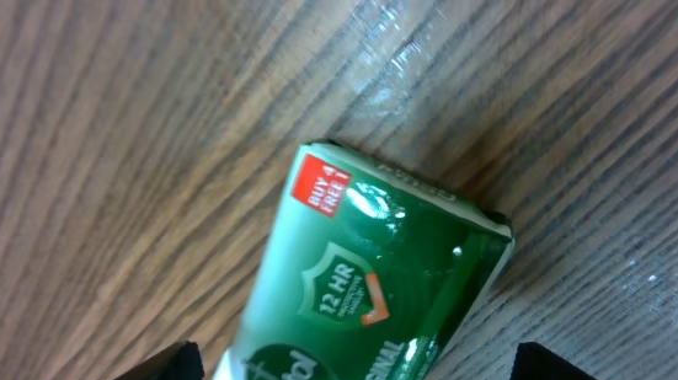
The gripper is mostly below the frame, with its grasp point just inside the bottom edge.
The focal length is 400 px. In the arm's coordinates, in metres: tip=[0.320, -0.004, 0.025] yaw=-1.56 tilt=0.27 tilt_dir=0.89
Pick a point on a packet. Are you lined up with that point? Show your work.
Packet: at (385, 256)
Where the gripper would land: (351, 361)
Offset right in the image ≈ 0.007 m
Offset up in the image ≈ 0.027 m
Image right, in the arm's axes = (cos(yaw), sin(yaw)) = (cos(-1.56), sin(-1.56)) = (0.011, -1.000)
Image up, in the arm's axes = (-sin(yaw), cos(yaw)) = (1.000, 0.011)
Move = offset right · image right + offset up · image up = 0.007 · (0.011, -1.000) + 0.027 · (1.000, 0.011) = (0.027, -0.007) m
New position = tip + move = (0.320, -0.004) + (0.027, -0.007) = (0.347, -0.011) m
Length of the move = √(0.027² + (-0.007)²) = 0.028 m
Lined up (within 0.02 m)? 0.028 ≥ 0.02, so no
